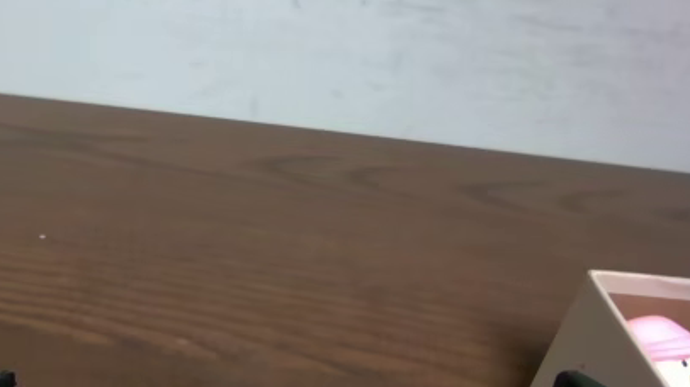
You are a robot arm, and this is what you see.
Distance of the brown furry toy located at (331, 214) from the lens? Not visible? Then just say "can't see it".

can't see it

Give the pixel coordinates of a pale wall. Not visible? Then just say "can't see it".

(320, 17)

